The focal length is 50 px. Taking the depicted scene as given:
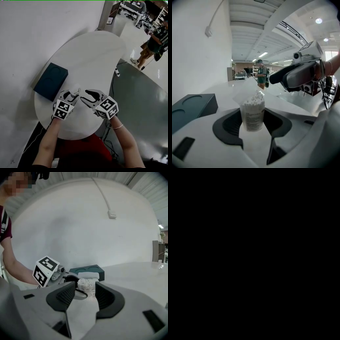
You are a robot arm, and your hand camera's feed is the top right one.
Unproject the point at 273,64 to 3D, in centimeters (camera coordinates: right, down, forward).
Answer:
(174.2, -184.9, 452.3)

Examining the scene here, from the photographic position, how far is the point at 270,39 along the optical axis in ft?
6.491

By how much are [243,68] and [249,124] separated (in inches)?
174.05

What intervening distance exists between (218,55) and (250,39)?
2297 millimetres

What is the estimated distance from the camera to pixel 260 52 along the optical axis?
3496mm

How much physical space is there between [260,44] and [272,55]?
1.796 metres

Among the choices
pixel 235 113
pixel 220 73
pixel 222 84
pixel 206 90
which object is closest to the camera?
pixel 235 113

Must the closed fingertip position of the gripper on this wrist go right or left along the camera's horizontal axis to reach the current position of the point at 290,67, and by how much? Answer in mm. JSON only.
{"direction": "right", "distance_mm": 111}

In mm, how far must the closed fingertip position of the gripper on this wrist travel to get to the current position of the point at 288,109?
193

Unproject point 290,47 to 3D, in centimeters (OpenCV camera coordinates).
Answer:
(216.8, -221.4, 233.9)

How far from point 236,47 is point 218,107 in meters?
3.595

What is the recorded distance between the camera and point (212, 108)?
0.411 feet

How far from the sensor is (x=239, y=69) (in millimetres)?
4016

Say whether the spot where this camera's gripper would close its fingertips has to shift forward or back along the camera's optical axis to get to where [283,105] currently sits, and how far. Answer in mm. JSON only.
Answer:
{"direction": "forward", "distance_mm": 119}

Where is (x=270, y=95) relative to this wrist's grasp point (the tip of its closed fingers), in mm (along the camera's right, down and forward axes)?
(106, 29, 231)

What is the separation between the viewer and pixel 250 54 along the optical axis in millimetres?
3735

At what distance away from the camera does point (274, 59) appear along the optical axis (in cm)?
425.9

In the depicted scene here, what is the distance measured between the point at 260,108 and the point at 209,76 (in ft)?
2.048

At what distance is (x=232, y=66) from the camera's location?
5.993 ft

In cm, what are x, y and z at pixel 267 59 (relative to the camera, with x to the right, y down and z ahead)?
(108.1, -225.2, 422.0)

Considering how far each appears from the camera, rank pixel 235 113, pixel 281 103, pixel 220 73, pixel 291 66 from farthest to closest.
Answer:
pixel 220 73 > pixel 281 103 > pixel 291 66 > pixel 235 113

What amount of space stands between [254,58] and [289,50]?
2.796 m

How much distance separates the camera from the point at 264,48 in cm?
289.7

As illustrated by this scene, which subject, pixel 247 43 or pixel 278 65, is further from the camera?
pixel 278 65

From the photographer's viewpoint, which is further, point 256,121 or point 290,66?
point 290,66

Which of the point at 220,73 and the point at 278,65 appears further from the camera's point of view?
the point at 278,65

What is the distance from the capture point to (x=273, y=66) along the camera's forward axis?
176.60 inches
